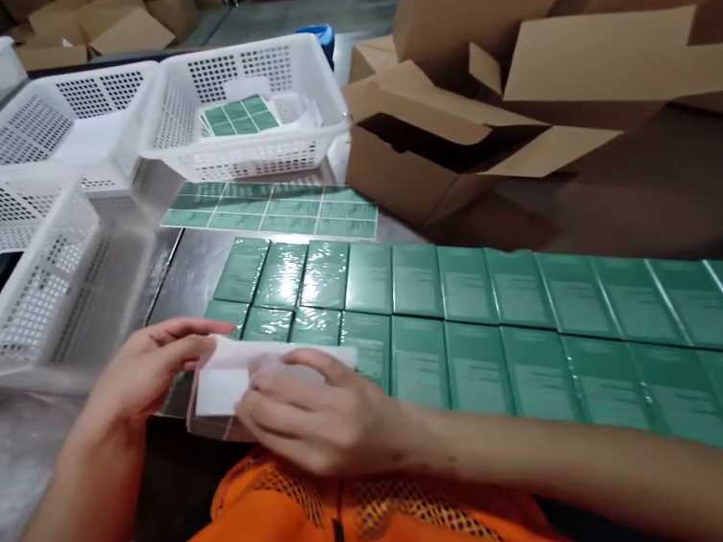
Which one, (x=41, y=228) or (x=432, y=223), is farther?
(x=432, y=223)

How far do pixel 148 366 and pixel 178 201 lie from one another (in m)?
0.405

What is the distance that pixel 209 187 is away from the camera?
46.9 centimetres

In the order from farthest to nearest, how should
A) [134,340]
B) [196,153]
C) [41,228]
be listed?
[196,153]
[41,228]
[134,340]

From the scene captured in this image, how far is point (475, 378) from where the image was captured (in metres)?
0.334

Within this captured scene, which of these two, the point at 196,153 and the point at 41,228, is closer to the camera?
the point at 41,228

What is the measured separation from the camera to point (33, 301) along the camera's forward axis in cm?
27.0

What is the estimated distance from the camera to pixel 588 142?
371 millimetres

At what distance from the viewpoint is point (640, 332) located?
0.394 m

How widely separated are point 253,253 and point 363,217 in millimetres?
185

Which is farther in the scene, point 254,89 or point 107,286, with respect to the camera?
point 254,89

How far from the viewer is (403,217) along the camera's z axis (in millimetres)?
469

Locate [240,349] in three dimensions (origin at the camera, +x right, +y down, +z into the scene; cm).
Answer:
(-10.1, 8.9, 24.0)

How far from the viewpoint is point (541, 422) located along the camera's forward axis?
0.240 meters

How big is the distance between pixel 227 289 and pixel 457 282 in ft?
0.870

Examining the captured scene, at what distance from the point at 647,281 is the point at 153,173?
0.754 metres

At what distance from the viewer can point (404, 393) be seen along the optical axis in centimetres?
31.3

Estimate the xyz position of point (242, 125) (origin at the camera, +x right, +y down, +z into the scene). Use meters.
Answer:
(-0.237, -0.395, 0.563)

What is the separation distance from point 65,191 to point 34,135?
399 millimetres

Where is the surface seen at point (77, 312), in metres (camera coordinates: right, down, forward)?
(-0.419, 0.085, 0.349)

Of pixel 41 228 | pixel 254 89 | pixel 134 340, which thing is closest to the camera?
pixel 134 340

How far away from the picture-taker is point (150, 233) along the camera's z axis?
1.643 feet

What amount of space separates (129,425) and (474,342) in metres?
0.325
